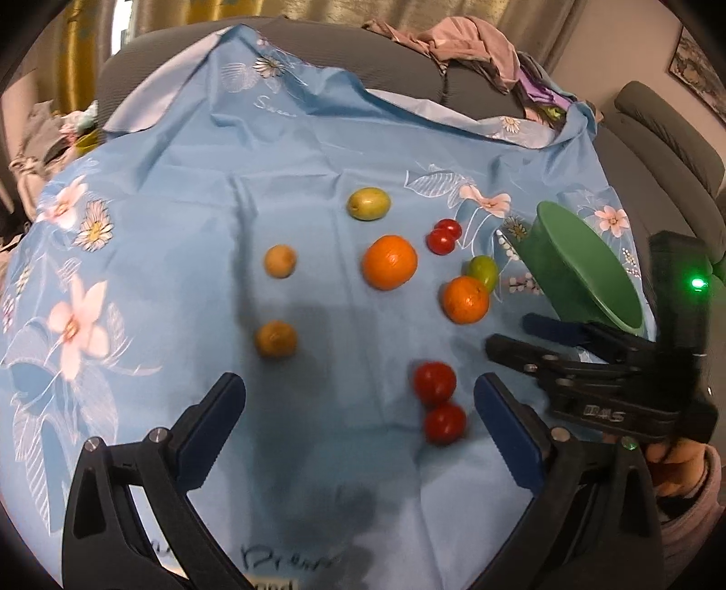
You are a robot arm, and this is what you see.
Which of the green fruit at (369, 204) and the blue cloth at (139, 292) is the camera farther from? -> the green fruit
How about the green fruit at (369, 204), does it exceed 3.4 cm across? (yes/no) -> yes
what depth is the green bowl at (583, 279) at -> 20.0 cm
